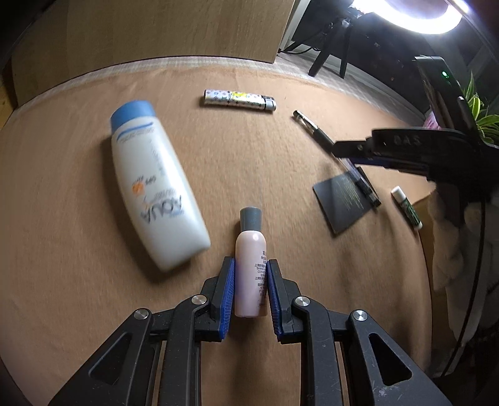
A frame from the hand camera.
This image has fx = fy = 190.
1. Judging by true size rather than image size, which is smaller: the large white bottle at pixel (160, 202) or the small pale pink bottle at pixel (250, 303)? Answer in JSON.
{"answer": "small pale pink bottle"}
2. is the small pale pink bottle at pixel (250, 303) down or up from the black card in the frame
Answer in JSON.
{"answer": "down"}
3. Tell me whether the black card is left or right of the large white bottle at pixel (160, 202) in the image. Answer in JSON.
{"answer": "right"}
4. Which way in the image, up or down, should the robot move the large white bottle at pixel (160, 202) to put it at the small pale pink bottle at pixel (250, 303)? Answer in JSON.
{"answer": "down"}
